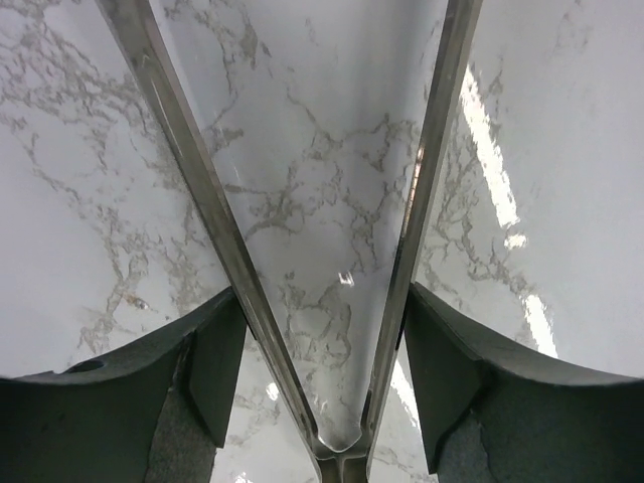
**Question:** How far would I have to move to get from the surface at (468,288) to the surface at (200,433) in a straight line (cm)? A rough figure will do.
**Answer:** Estimated: 11 centimetres.

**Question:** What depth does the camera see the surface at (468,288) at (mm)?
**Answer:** The surface at (468,288) sits about 151 millimetres away.

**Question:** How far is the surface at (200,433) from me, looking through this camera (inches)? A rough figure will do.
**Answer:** 4 inches, roughly.

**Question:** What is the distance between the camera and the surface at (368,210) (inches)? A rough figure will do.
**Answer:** Estimated at 5 inches.

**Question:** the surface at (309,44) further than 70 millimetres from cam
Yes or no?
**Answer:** Yes.

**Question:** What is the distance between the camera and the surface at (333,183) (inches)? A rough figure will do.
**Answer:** 5 inches, roughly.

